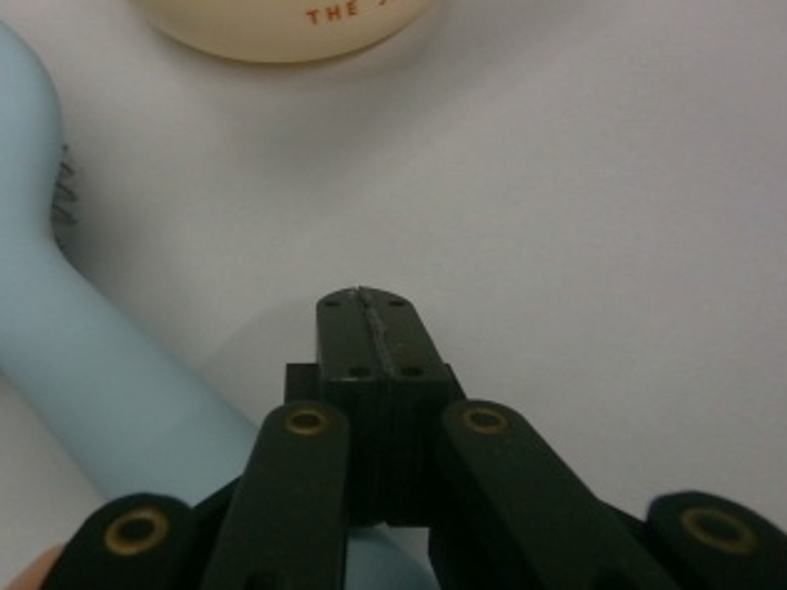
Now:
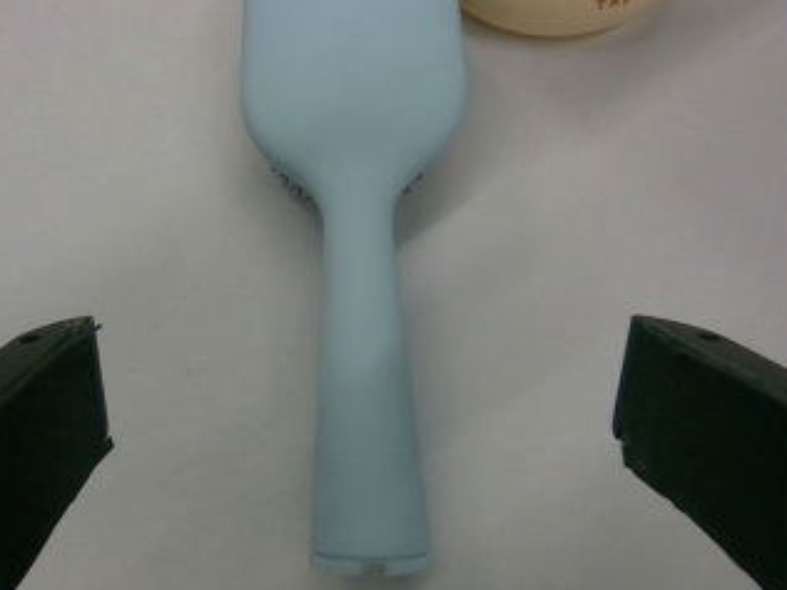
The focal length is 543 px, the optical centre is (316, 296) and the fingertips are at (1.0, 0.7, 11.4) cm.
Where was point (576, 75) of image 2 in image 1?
[318, 115]
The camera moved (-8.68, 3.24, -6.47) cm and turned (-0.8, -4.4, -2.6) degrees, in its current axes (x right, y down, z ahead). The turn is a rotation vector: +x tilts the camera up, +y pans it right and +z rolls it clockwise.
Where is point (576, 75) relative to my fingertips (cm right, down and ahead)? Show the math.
Match in image 1: (318, 115)
Lens distortion: small
Without the rotation = (318, 115) rotated by (0.8, 4.4, 2.6) degrees = (368, 107)
Parallax in x = 368 - 576 = -208 px
Pixels from centre = 368 - 316 = 52 px
Depth = (focal length · move right - pixels from centre · move ahead) / parallax = (543 · (-8.68) - 52 · (-6.47)) / (-208) = (-4713.24 - (-336.44)) / (-208) = -4376.8 / (-208) = 21.0 cm
Right of the camera ≈ 10.2 cm
Down from the camera ≈ -8.6 cm
Offset = (right, down, depth) - fingertips = (10.2, -8.6, 21.0) - (1.0, 0.7, 11.4) = (9.2, -9.3, 9.6) cm
Would closing now pinch that exact spot? no
